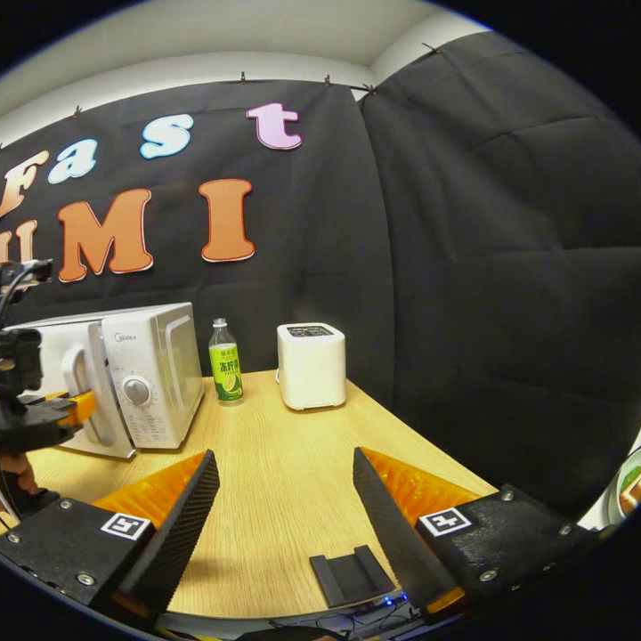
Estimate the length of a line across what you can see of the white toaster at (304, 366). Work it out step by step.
Actual span ≈ 12.6 cm
Edges: (277, 367), (345, 365)
Span in the image = √((345 - 277)² + (367 - 365)²) = 68 px
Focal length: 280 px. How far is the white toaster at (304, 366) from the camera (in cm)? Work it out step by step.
Depth = focal length × actual span / span in the image = 280 × 12.6 / 68 = 51.9 cm
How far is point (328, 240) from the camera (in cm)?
85.8
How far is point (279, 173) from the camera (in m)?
0.801
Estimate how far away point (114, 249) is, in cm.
75.4
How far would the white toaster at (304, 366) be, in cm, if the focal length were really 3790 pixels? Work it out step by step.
Depth = focal length × actual span / span in the image = 3790 × 12.6 / 68 = 702.3 cm
